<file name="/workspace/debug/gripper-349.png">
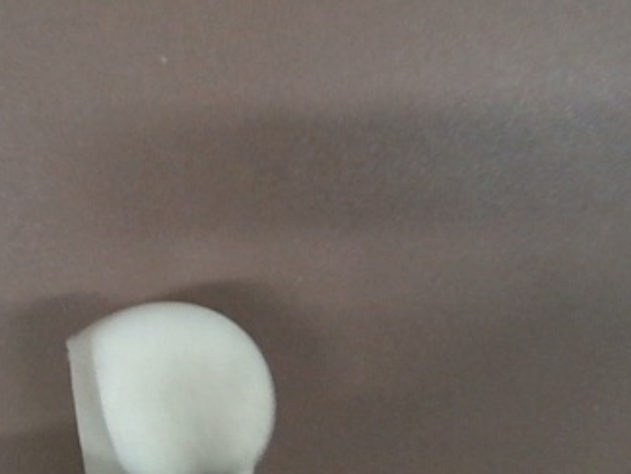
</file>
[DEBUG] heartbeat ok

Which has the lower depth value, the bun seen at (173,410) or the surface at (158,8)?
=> the bun seen at (173,410)
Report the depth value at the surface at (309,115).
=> ~0.196 m
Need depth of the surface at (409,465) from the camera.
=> ~0.210 m
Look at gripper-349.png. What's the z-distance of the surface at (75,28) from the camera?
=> ~0.181 m
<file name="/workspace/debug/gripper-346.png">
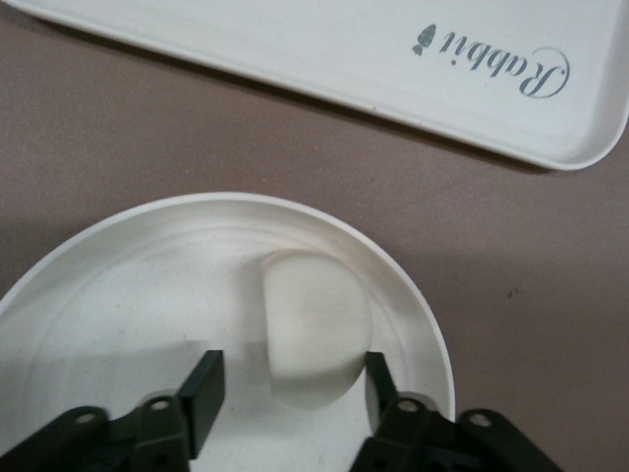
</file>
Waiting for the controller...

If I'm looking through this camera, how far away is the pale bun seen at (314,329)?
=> ~0.142 m
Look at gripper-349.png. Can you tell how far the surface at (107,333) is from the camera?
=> ~0.167 m
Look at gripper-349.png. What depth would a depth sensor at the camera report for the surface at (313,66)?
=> ~0.195 m
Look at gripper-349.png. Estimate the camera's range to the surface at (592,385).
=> ~0.221 m
